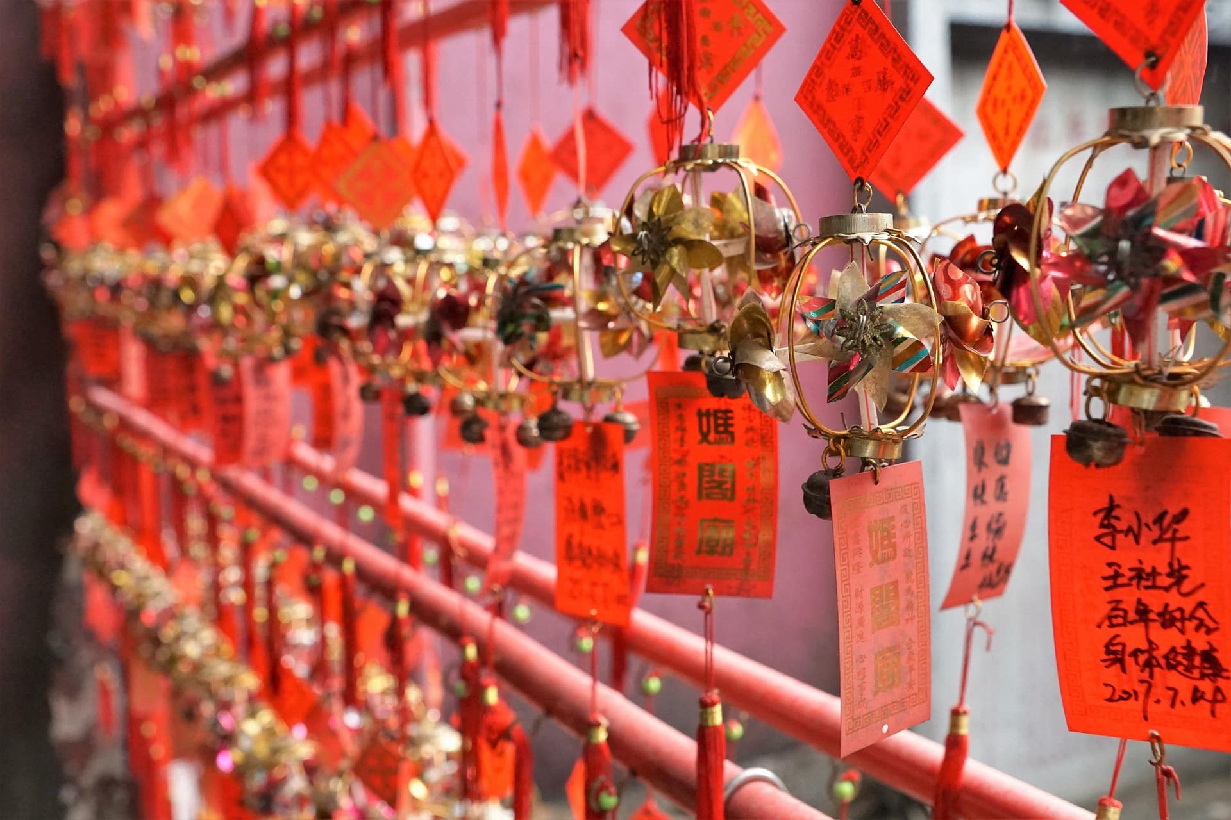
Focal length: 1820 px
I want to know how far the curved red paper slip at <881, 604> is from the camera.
~80.6 cm.

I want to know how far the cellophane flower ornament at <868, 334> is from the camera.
~75.3 cm.

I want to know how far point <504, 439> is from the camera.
~115.3 cm.

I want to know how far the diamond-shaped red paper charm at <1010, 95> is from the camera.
~90.4 cm.

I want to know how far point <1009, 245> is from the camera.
~73.8 cm.

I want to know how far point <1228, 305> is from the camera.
~68.0 cm.

